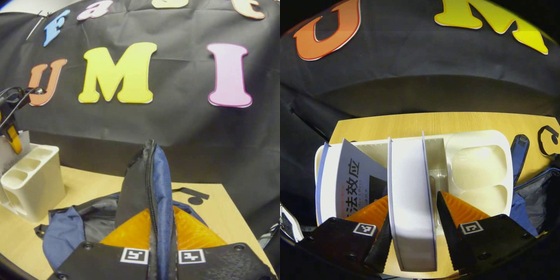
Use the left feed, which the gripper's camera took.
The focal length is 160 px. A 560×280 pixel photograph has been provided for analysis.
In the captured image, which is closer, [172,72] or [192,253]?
[192,253]

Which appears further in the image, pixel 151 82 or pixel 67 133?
pixel 67 133

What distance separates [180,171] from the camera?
628 mm

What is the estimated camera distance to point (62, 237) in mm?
272

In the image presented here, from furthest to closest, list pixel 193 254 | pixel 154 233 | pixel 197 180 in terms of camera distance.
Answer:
pixel 197 180, pixel 154 233, pixel 193 254

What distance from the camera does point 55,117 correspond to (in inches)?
28.33

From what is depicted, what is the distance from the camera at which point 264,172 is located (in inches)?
19.80

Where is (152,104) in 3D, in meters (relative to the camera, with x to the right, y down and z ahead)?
(0.047, -0.155, 0.605)

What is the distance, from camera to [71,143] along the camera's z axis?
28.67 inches

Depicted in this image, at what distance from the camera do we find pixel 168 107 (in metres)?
0.584

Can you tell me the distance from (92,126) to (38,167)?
1.173 feet

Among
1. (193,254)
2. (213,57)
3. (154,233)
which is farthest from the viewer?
(213,57)

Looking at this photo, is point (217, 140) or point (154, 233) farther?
point (217, 140)

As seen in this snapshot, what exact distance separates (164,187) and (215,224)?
40.4cm

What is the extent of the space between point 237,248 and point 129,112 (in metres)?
0.622

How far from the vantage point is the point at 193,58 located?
526 millimetres

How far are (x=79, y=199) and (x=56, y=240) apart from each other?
25.1 cm

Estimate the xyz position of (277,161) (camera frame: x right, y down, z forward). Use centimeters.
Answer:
(55.9, 9.0, 47.1)

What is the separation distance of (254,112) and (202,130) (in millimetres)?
220

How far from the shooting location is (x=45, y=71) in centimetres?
69.3

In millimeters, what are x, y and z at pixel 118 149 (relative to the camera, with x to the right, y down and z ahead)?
(-92, 44, 666)

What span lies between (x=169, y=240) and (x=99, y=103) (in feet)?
2.185

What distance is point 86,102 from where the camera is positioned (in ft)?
2.225
